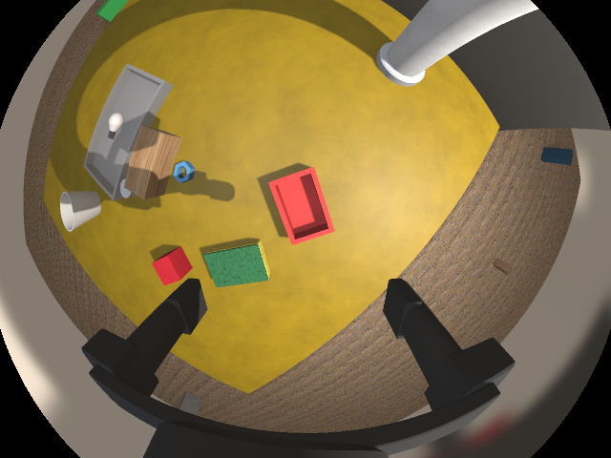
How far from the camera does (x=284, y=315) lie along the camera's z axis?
14.62 inches

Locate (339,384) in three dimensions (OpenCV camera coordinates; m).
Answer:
(0.374, 1.714, 1.725)

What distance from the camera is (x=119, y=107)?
0.771 ft

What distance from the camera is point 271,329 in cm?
38.2

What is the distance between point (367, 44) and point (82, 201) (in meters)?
0.643

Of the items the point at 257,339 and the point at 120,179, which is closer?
the point at 120,179

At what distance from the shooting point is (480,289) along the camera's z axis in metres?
1.452

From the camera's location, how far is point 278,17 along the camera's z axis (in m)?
0.212

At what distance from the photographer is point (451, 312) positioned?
1499 mm

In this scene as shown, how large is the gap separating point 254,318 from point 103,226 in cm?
43.5

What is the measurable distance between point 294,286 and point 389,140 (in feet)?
0.993

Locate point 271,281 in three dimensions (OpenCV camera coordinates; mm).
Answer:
(-61, 96, 349)

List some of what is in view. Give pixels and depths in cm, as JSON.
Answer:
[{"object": "cube", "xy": [172, 266], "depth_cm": 28.5}, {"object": "tray", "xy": [302, 206], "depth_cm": 31.0}, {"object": "nut", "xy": [179, 172], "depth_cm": 28.3}, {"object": "block", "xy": [151, 162], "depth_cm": 22.9}, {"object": "bulb", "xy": [115, 124], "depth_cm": 22.3}, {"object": "cup", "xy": [85, 207], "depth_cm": 24.1}]

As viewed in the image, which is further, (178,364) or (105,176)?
(178,364)

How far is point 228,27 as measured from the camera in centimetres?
21.3

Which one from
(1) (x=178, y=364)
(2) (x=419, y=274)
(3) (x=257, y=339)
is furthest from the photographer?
(1) (x=178, y=364)

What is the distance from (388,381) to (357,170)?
259.4 cm

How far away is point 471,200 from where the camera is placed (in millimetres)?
1193
